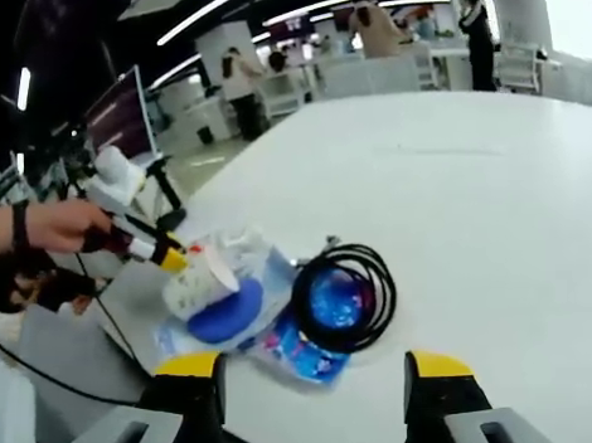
### What's the camera's distance to the spot at (88,345)? (Unit: inches) Digits only.
13.1

### What's the z-distance of the spot at (122,346) from the camera? (Unit: inches) Digits only.
12.5

### Along the viewing direction, how far away is the spot at (485,244)? (Unit: inches) Digits only.
10.6

### Tell me which of the spot at (445,360) and the spot at (265,200) sits nearer to the lens.
spot at (445,360)

### For this image, determine the depth of the spot at (364,320). (Unit: inches) Digits only.
9.7

